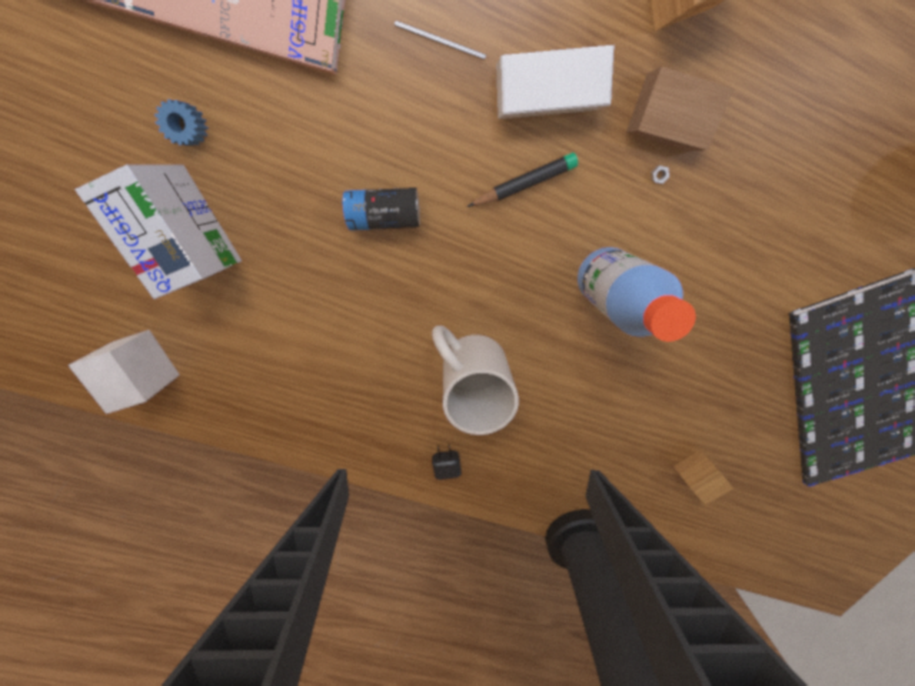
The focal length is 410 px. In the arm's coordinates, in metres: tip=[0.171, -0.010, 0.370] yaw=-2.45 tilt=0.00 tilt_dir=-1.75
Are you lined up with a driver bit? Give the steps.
Driver bit: pixel (439, 40)
Where the gripper would land: (453, 280)
Offset right in the picture ≈ -0.016 m
Offset up in the picture ≈ 0.191 m
Picture right, in the arm's axes = (cos(yaw), sin(yaw)) = (cos(-2.45), sin(-2.45)) = (-0.770, -0.638)
Picture up, in the arm's axes = (-sin(yaw), cos(yaw)) = (0.638, -0.770)
Move = offset right * picture right + offset up * picture up = -0.016 * (-0.770, -0.638) + 0.191 * (0.638, -0.770) = (0.134, -0.137) m
New position = tip + move = (0.171, -0.010) + (0.134, -0.137) = (0.305, -0.147) m
Length of the move = sqrt(0.134^2 + (-0.137)^2) = 0.192 m
Lined up (within 0.02 m)? 0.192 >= 0.02, so no
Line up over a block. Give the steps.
Block: pixel (554, 82)
Where the gripper would land: (453, 280)
Offset right in the picture ≈ 0.071 m
Offset up in the picture ≈ 0.162 m
Picture right, in the arm's axes = (cos(yaw), sin(yaw)) = (cos(-2.45), sin(-2.45)) = (-0.770, -0.638)
Picture up, in the arm's axes = (-sin(yaw), cos(yaw)) = (0.638, -0.770)
Move = offset right * picture right + offset up * picture up = 0.071 * (-0.770, -0.638) + 0.162 * (0.638, -0.770) = (0.049, -0.170) m
New position = tip + move = (0.171, -0.010) + (0.049, -0.170) = (0.220, -0.180) m
Length of the move = sqrt(0.049^2 + (-0.170)^2) = 0.177 m
Lined up before the move (within 0.02 m)? 0.177 >= 0.02, so no
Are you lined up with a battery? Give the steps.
Battery: pixel (382, 209)
Where the gripper would land: (453, 280)
Offset right in the picture ≈ -0.061 m
Offset up in the picture ≈ 0.067 m
Picture right, in the arm's axes = (cos(yaw), sin(yaw)) = (cos(-2.45), sin(-2.45)) = (-0.770, -0.638)
Picture up, in the arm's axes = (-sin(yaw), cos(yaw)) = (0.638, -0.770)
Move = offset right * picture right + offset up * picture up = -0.061 * (-0.770, -0.638) + 0.067 * (0.638, -0.770) = (0.090, -0.013) m
New position = tip + move = (0.171, -0.010) + (0.090, -0.013) = (0.261, -0.023) m
Length of the move = sqrt(0.090^2 + (-0.013)^2) = 0.091 m
Lined up (within 0.02 m)? 0.091 >= 0.02, so no
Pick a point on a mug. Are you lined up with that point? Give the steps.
Mug: pixel (476, 392)
Where the gripper would land: (453, 280)
Offset right in the picture ≈ 0.028 m
Offset up in the picture ≈ -0.119 m
Picture right, in the arm's axes = (cos(yaw), sin(yaw)) = (cos(-2.45), sin(-2.45)) = (-0.770, -0.638)
Picture up, in the arm's axes = (-sin(yaw), cos(yaw)) = (0.638, -0.770)
Move = offset right * picture right + offset up * picture up = 0.028 * (-0.770, -0.638) + (-0.119) * (0.638, -0.770) = (-0.097, 0.074) m
New position = tip + move = (0.171, -0.010) + (-0.097, 0.074) = (0.074, 0.064) m
Length of the move = sqrt((-0.097)^2 + 0.074^2) = 0.122 m
Lined up (within 0.02 m)? 0.122 >= 0.02, so no
